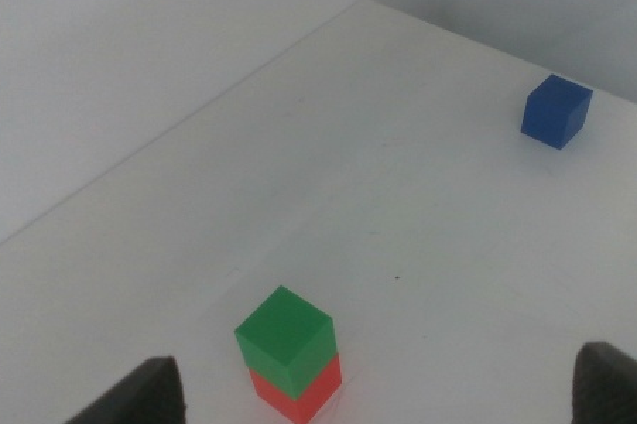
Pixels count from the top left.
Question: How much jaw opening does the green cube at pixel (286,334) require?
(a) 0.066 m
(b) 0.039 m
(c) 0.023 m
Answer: a

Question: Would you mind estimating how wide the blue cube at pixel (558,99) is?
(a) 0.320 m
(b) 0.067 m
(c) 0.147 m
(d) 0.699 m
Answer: b

